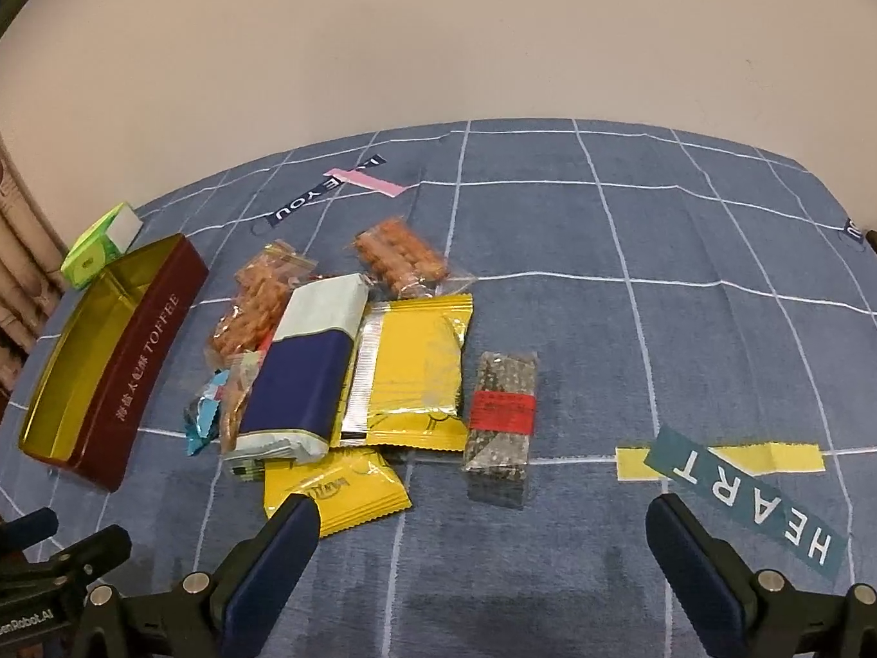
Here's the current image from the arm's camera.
Q1. Answer up or down. In the frame, which way is the red label from the blue checked cloth seen at (689, 283)?
A1. down

Q2. Which direction, right or left, would a robot push the red label to get it to the blue checked cloth seen at (689, 283)?
A2. right

Q3. Robot gripper fingers open to 3cm: is the red label too wide to fit between them? Reply YES or NO.
A3. NO

